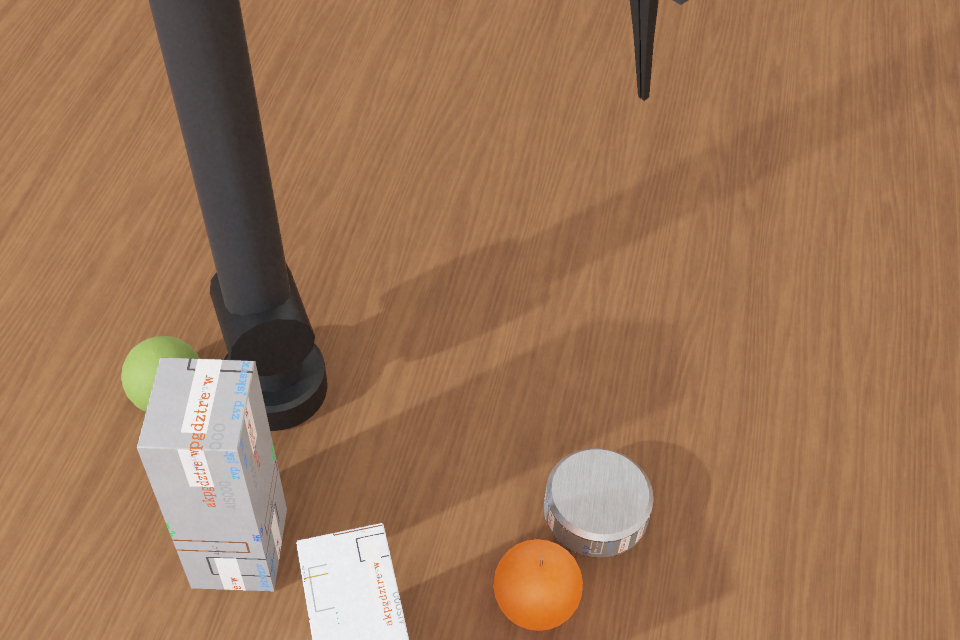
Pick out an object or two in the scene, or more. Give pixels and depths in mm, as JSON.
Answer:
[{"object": "can", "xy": [598, 502], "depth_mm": 878}]

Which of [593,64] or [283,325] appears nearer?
[283,325]

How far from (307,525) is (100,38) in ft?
2.265

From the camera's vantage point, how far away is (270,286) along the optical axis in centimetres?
84.2

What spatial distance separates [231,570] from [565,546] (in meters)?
0.258

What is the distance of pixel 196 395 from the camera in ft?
2.402

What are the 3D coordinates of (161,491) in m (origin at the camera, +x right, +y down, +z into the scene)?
(-0.212, 0.114, 0.748)

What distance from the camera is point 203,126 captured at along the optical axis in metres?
0.712

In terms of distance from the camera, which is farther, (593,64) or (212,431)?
(593,64)

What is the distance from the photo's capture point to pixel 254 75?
1.251 metres

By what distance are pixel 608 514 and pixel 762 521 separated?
0.136m

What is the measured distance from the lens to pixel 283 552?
88.2 cm

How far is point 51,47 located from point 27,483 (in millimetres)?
581

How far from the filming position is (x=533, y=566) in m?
0.813

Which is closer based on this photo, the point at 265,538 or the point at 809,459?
the point at 265,538

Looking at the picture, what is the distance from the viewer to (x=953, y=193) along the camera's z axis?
1.160 meters

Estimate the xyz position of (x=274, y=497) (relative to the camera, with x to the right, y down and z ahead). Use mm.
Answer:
(-155, 134, 846)

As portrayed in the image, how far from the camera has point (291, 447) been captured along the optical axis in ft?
3.096
